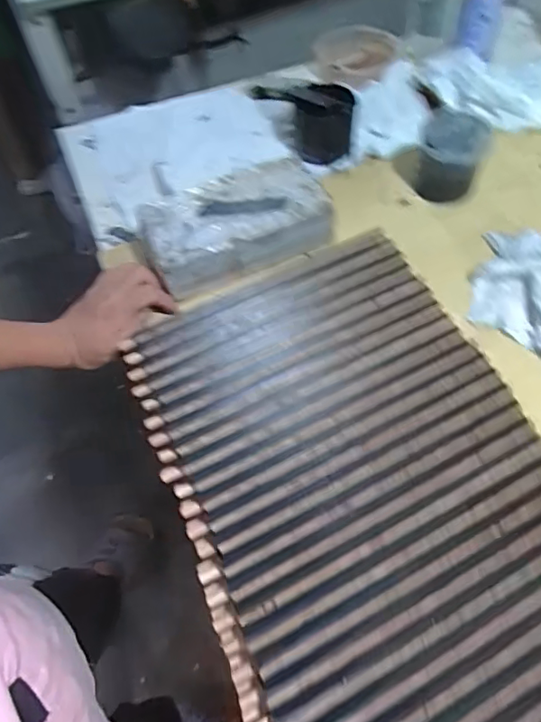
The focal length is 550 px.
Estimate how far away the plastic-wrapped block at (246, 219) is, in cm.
60.8
